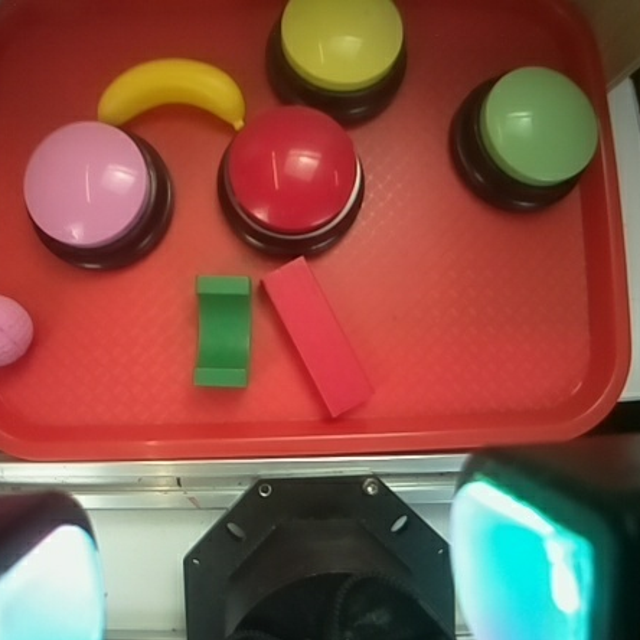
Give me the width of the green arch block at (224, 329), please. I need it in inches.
~1.2 in
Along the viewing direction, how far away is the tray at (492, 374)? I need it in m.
~0.290 m
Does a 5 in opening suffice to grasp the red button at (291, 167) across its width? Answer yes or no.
yes
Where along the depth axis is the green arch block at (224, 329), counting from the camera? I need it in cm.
~27.1 cm
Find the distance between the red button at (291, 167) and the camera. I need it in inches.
~10.0 in
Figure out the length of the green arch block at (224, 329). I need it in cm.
~6.0 cm
